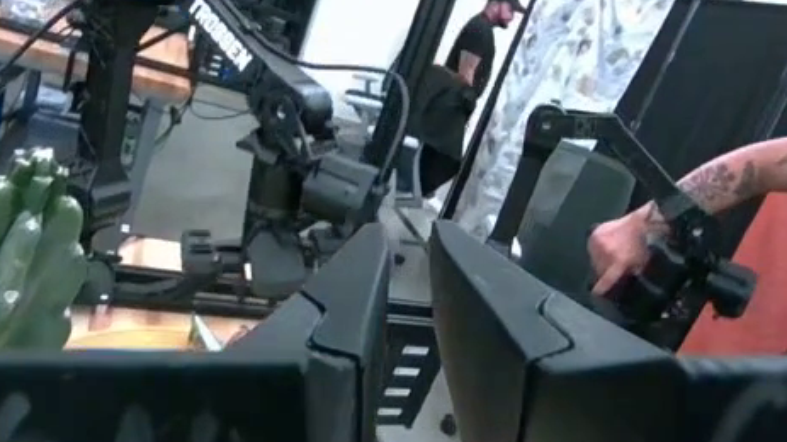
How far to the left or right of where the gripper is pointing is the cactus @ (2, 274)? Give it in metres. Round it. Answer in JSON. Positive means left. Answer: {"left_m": 0.15}
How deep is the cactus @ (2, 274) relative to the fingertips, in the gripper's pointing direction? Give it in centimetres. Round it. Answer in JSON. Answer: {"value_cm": 9}
